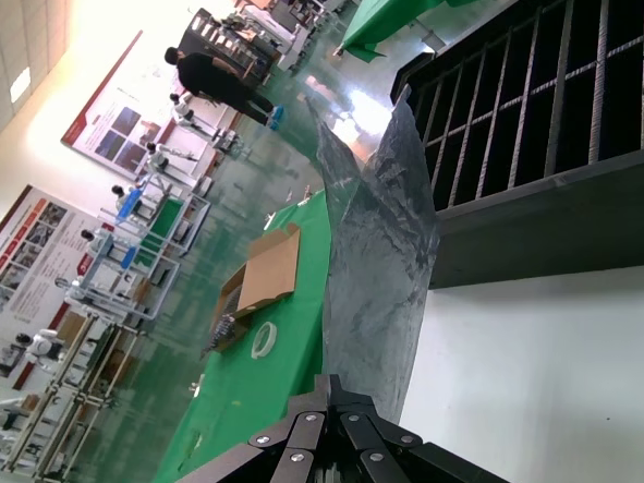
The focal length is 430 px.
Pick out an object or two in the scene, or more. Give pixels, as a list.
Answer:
- bag (385, 256)

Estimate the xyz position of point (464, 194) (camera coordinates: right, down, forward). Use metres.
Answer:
(0.165, -0.054, 0.498)

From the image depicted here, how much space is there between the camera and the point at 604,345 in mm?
411

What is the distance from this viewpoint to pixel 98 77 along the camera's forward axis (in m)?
7.107

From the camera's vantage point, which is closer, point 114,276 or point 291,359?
point 291,359

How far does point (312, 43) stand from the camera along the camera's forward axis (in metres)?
6.431

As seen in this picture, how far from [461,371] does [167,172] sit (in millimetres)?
7096

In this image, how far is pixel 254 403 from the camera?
3.154 ft

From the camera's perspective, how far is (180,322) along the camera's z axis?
5268mm

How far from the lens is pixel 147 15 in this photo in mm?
7350

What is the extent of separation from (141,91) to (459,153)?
26.046ft

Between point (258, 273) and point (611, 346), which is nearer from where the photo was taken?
point (611, 346)

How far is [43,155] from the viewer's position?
22.070 ft

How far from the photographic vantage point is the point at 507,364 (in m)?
0.482

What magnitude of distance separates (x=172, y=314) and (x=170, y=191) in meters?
2.079

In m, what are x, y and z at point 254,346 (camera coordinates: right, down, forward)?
(-0.172, 0.266, 1.091)

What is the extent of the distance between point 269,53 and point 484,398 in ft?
24.270

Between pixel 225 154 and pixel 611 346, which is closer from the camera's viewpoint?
pixel 611 346
